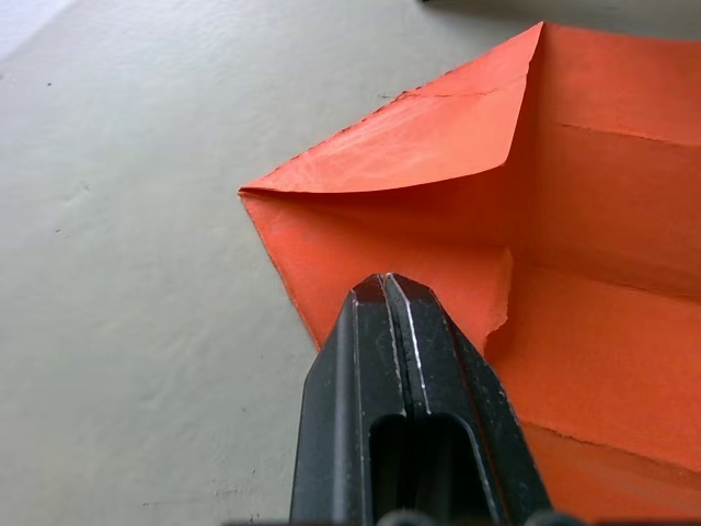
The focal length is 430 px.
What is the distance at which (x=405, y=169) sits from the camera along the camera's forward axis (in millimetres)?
115

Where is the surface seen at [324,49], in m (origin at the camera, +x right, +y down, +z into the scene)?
(-0.009, -0.075, 0.152)

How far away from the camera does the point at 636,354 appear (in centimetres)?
9.0

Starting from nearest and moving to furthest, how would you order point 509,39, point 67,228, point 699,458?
point 699,458 < point 67,228 < point 509,39

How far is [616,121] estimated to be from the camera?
11.9cm

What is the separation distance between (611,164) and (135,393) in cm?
12.9

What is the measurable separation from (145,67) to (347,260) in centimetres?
10.8

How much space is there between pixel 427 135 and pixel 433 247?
35 millimetres

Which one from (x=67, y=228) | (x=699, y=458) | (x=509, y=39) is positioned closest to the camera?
(x=699, y=458)

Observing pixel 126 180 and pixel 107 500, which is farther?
pixel 126 180

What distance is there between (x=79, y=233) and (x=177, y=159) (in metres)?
0.03

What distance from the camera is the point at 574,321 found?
0.313 feet

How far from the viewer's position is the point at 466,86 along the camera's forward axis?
0.13 meters

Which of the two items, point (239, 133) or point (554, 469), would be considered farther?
point (239, 133)

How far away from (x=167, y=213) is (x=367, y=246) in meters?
0.06

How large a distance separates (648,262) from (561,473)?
54mm

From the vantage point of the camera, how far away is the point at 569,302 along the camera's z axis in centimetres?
9.8

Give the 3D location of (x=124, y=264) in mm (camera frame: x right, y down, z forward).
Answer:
(-59, 1, 112)

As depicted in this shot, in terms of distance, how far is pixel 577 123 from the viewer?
0.12m

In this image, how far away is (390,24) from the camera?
157 millimetres

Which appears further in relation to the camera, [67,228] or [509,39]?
[509,39]

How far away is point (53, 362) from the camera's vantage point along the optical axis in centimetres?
10.0

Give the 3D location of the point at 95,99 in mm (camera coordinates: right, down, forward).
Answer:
(-86, -55, 144)
